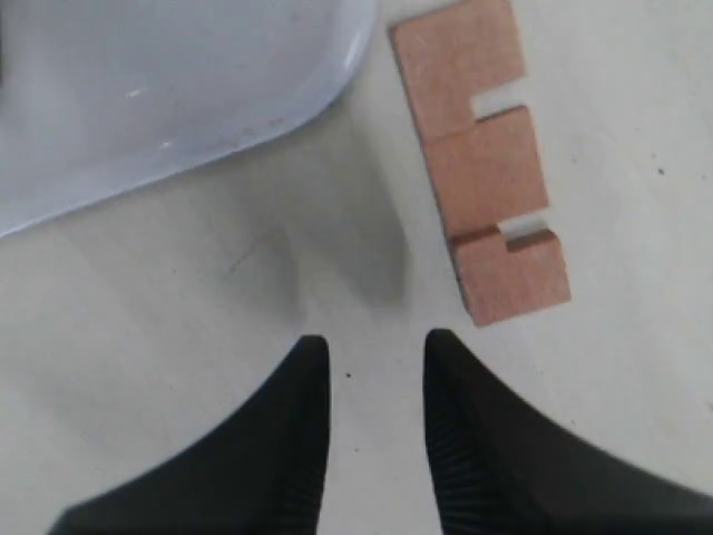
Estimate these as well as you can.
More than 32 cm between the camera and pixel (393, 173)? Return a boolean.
False
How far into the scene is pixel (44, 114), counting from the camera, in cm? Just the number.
11.4
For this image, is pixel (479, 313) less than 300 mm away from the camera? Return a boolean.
True
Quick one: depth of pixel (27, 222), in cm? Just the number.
11.8
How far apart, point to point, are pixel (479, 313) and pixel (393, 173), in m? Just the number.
0.041
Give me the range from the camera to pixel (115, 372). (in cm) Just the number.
14.2
